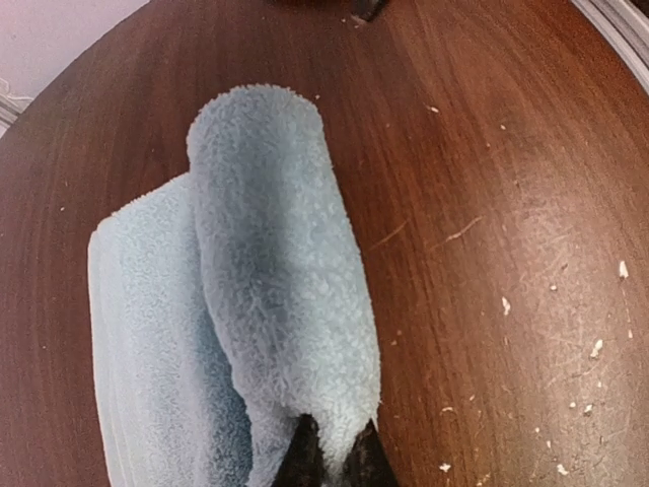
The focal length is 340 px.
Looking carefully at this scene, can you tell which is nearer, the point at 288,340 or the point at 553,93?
the point at 288,340

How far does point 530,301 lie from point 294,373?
0.286 feet

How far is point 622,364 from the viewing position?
3.63 inches

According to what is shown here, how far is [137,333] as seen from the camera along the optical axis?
0.152m

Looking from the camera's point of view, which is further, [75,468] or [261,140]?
[75,468]

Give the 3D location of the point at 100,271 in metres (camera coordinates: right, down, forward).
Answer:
(-0.140, 0.011, 0.174)

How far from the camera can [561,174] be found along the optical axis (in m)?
0.116

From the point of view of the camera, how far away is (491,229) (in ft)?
0.395

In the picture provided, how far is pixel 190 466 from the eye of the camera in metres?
0.125

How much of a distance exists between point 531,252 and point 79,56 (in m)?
0.499

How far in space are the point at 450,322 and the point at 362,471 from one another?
0.068 m

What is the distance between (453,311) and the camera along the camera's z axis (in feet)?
0.385

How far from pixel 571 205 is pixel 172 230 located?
18.2cm

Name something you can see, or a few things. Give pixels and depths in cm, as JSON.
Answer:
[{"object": "pale light-blue soft cloth towel", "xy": [275, 294], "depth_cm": 9.0}]

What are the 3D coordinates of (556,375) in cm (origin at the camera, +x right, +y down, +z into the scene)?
(8.1, 4.4, 10.0)

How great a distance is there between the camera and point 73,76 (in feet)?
0.921

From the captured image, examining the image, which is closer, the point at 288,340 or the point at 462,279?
the point at 288,340

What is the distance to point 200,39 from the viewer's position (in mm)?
209
